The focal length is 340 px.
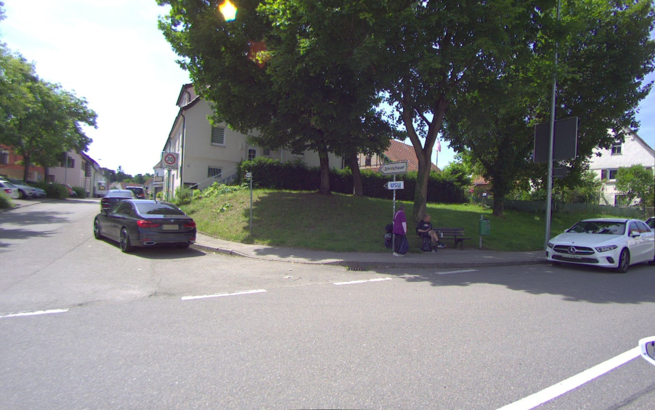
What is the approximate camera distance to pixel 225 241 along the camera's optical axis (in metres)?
11.8

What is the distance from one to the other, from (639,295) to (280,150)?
2089 centimetres

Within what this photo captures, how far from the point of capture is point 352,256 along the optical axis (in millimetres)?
9641

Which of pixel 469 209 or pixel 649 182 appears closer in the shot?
pixel 469 209

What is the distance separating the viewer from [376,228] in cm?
1358

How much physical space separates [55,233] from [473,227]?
1654cm

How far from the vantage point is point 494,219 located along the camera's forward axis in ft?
58.0

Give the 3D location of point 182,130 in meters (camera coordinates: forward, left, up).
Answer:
(21.46, 9.42, 4.76)

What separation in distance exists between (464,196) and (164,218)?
22938 mm

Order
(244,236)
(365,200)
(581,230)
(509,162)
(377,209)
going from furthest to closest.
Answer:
(509,162), (365,200), (377,209), (244,236), (581,230)

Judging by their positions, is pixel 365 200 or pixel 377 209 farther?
pixel 365 200

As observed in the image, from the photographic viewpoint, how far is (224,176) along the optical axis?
22.9 metres

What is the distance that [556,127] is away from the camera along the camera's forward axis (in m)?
13.0

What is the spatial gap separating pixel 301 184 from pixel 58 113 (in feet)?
85.5

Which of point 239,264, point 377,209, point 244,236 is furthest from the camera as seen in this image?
point 377,209

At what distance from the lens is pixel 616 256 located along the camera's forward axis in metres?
8.99

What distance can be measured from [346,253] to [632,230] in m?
8.14

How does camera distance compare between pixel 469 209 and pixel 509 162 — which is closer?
pixel 509 162

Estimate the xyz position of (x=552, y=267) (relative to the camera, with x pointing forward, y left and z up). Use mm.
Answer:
(9308, -6171, -1586)

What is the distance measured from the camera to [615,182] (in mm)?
28086

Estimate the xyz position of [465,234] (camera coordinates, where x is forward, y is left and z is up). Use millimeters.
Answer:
(12204, -4930, -960)

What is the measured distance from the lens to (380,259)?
9399 mm

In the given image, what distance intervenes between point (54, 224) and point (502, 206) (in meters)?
25.9
